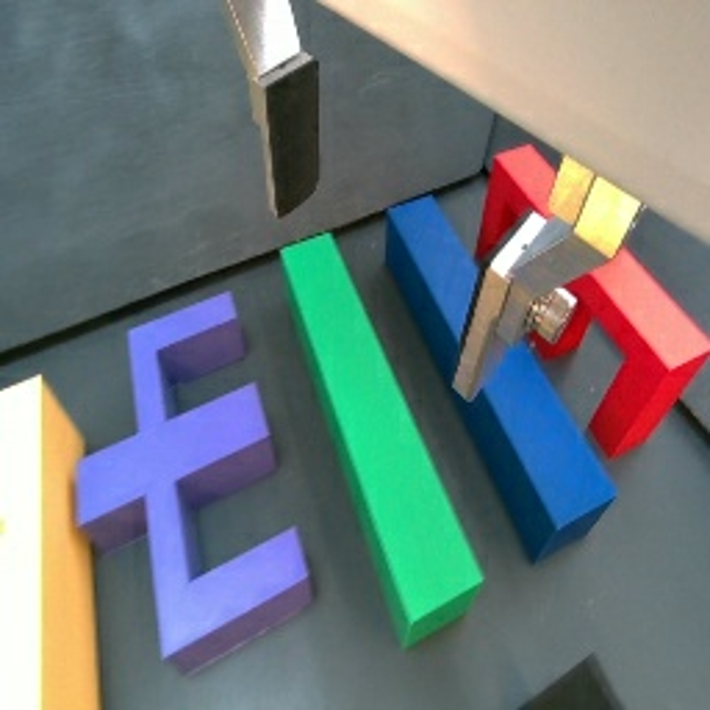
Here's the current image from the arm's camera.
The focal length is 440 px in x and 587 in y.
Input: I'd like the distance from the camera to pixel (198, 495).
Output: 0.242m
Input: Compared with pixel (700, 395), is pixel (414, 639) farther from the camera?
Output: nope
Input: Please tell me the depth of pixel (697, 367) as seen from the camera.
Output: 0.223m
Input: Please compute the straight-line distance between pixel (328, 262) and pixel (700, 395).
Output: 0.242m
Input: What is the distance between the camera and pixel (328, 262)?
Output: 0.296m
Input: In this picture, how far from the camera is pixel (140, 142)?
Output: 0.309m
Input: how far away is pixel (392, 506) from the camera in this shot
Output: 0.210m
